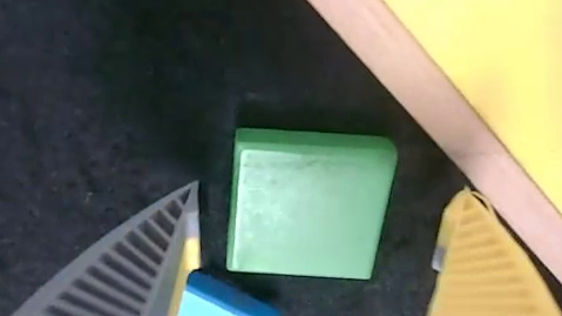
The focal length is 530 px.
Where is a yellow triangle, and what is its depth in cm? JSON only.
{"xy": [503, 41], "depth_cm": 11.0}
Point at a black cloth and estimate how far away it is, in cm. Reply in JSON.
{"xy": [45, 53], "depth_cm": 11.3}
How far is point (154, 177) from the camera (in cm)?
12.6
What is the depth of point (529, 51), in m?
0.110
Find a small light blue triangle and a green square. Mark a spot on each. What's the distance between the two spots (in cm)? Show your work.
Small light blue triangle: pixel (222, 311), depth ≈ 13.1 cm
Green square: pixel (310, 203), depth ≈ 12.0 cm
Offset across the image ≈ 3.5 cm
Depth offset = 13.1 - 12.0 = 1.1 cm
Distance = √(offset across the image² + depth offset²) = √(3.5² + 1.1²) = 3.7 cm
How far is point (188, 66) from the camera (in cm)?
11.4
